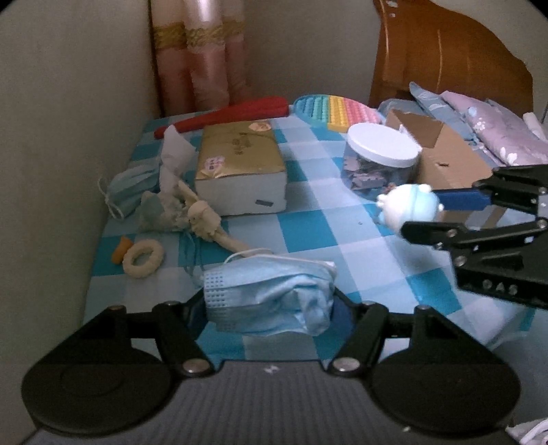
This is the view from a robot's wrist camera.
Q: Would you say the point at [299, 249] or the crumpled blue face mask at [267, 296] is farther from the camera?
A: Farther: the point at [299, 249]
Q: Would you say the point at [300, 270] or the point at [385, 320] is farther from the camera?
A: Farther: the point at [300, 270]
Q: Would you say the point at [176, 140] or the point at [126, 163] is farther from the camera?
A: Farther: the point at [126, 163]
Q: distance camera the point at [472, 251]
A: About 10.7 cm.
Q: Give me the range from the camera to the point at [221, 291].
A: Maybe 12.5 cm.
